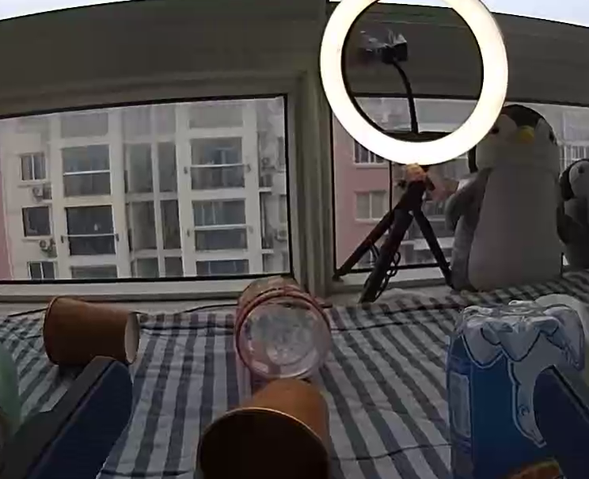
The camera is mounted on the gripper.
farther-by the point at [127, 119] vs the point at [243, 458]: 47.8 centimeters.
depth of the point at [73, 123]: 73.1 centimeters.
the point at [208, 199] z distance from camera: 77.2 centimeters.
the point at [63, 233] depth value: 76.1 centimeters.
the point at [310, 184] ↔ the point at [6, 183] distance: 52.6 centimeters.
